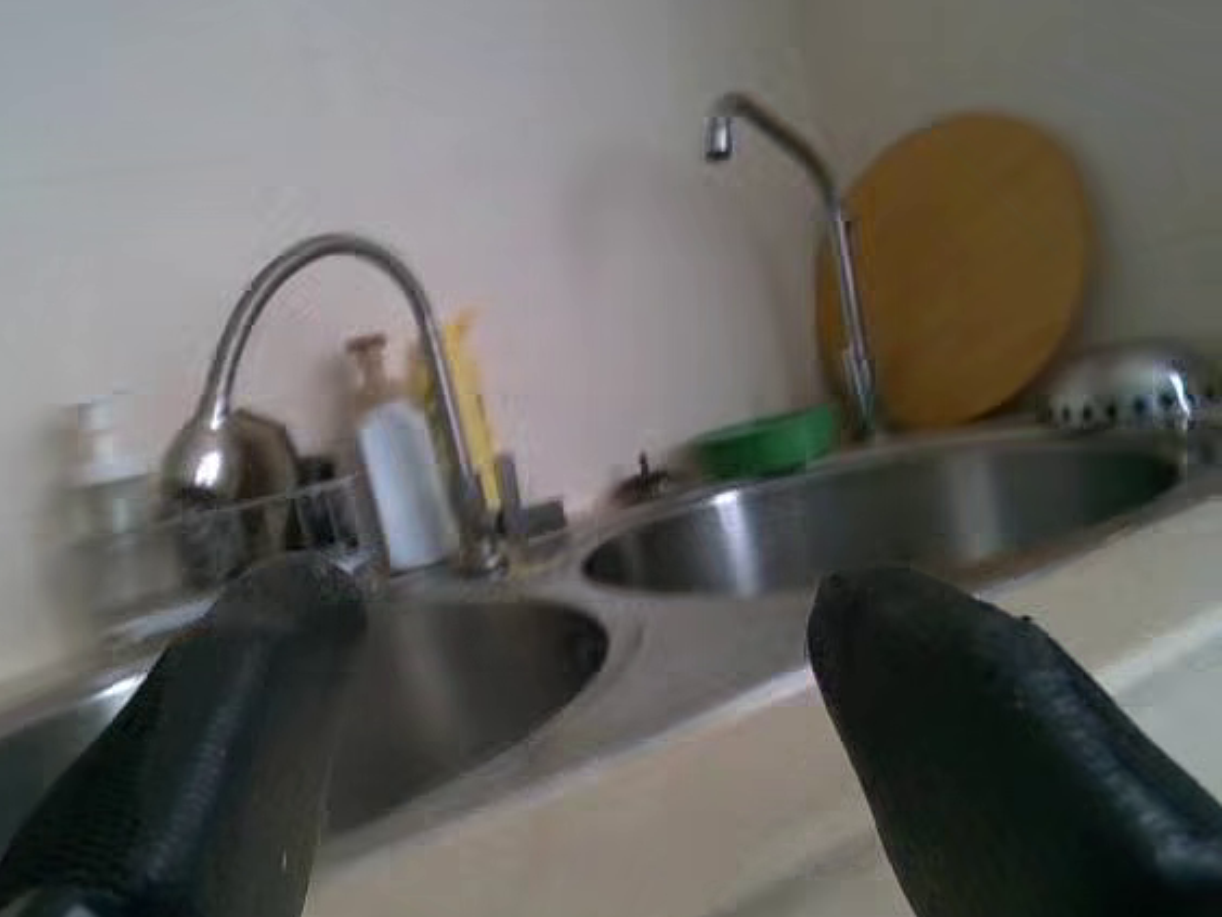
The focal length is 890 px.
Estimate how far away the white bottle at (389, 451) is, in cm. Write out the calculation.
Real size ≈ 5.5 cm
Edge pixels: (362, 459), (431, 441)
Apparent size = √((431 − 362)² + (459 − 441)²) = 71 px
Depth = focal length × real size ÷ apparent size = 890 × 5.5 ÷ 71 = 68.9 cm
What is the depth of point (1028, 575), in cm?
33.7
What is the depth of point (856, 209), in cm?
87.5
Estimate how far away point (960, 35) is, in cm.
78.9
